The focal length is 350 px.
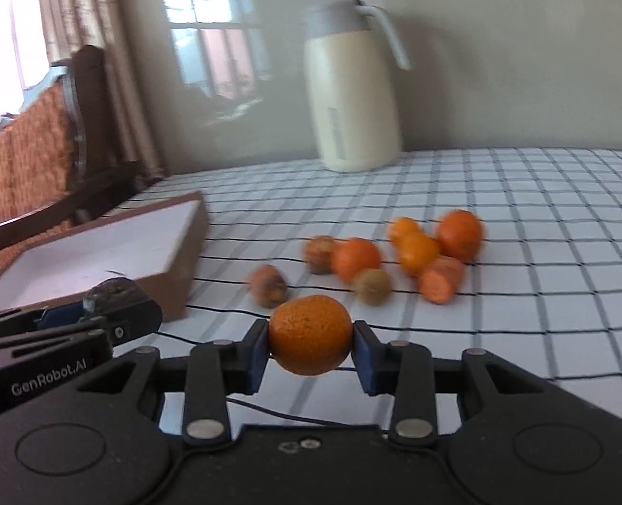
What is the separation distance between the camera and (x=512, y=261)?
0.847 feet

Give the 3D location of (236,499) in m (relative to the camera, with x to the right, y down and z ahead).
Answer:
(-0.011, 0.036, 0.042)

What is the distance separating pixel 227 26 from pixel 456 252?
655 mm

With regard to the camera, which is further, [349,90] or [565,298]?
[349,90]

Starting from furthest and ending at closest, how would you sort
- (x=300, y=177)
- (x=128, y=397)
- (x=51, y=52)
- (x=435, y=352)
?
(x=51, y=52)
(x=300, y=177)
(x=435, y=352)
(x=128, y=397)

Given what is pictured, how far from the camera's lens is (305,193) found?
19.66 inches

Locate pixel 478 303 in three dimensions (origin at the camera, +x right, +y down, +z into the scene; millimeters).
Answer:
(117, 36, 227)

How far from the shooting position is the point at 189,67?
0.691m

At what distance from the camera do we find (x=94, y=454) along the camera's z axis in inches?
1.72

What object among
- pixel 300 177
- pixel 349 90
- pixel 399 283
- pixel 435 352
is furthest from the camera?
pixel 300 177

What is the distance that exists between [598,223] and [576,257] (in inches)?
3.21

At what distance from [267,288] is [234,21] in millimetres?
617

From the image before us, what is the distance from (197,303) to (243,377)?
0.221 m

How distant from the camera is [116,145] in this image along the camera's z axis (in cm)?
77.9

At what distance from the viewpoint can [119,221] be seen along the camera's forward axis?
1.453 feet

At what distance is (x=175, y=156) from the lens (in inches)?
32.62

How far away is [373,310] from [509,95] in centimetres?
49.2

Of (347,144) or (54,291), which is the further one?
(347,144)

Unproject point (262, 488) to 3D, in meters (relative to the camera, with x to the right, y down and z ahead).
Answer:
(-0.007, 0.035, 0.044)

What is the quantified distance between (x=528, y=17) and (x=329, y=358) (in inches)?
24.61

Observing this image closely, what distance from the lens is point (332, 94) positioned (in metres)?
0.483

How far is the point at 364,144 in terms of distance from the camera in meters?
0.506

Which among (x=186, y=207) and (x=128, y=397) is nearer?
(x=128, y=397)
